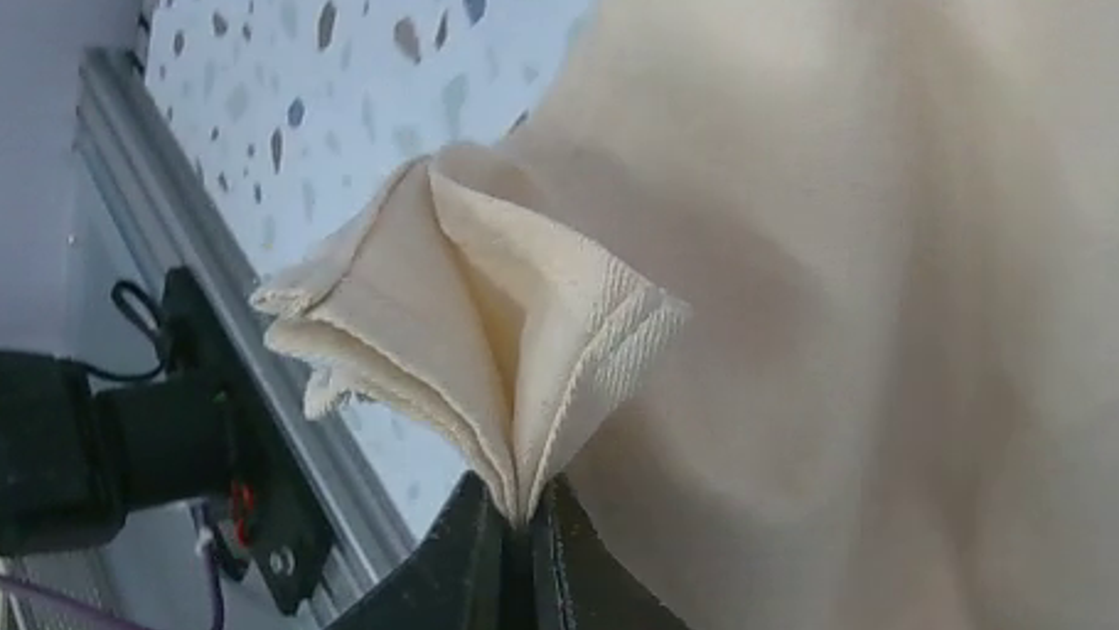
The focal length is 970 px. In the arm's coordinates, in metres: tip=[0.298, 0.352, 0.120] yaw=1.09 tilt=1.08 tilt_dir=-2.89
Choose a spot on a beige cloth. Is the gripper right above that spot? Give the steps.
Beige cloth: pixel (928, 92)
Spot straight below the gripper: (700, 452)
Error right in the image ≈ 0.008 m
Error up in the image ≈ 0.067 m
Image right, in the arm's axes = (cos(yaw), sin(yaw)) = (cos(1.09), sin(1.09)) = (0.462, 0.887)
Image up, in the arm's axes = (-sin(yaw), cos(yaw)) = (-0.887, 0.462)
Move = error right * image right + error up * image up = 0.008 * (0.462, 0.887) + 0.067 * (-0.887, 0.462) = (-0.056, 0.038) m
Goal = tip + move = (0.298, 0.352) + (-0.056, 0.038) = (0.242, 0.390) m
Length of the move = sqrt((-0.056)^2 + 0.038^2) = 0.068 m
Lined up (within 0.02 m)? 0.068 >= 0.02, so no
